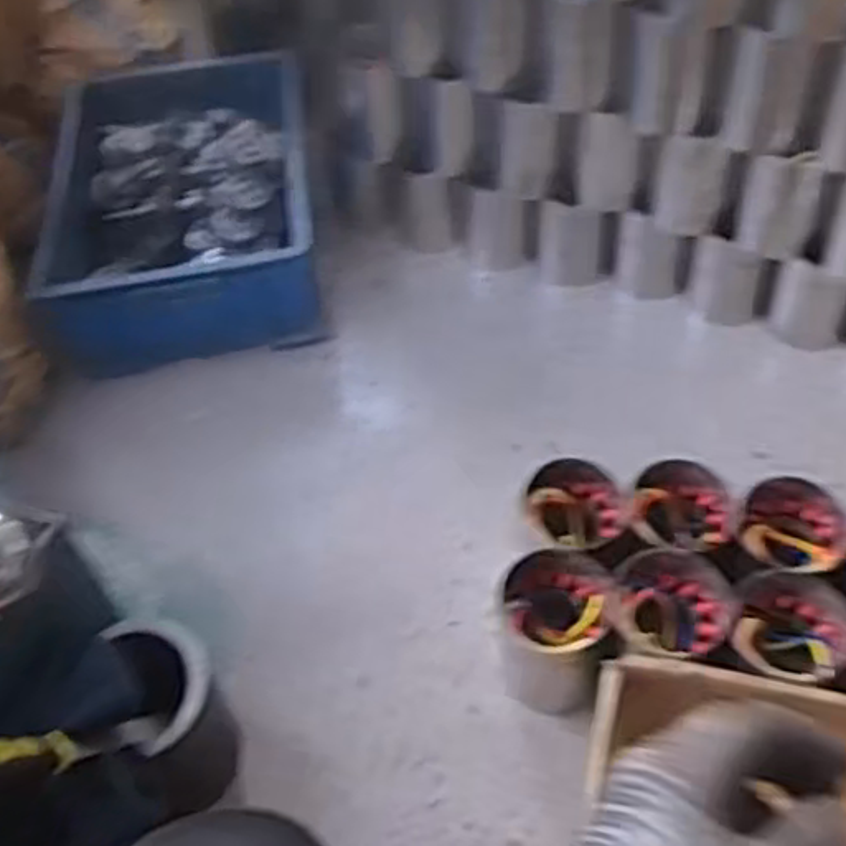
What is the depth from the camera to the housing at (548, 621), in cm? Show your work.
Opposite edges: (556, 548), (556, 715)
True size parallel to the image plane ~ 14.6 cm
Apparent size = 715 - 548 = 167 px
Focal length ~ 1050 px
Distance = focal length * true size / apparent size = 1050 * 14.6 / 167 = 91.8 cm
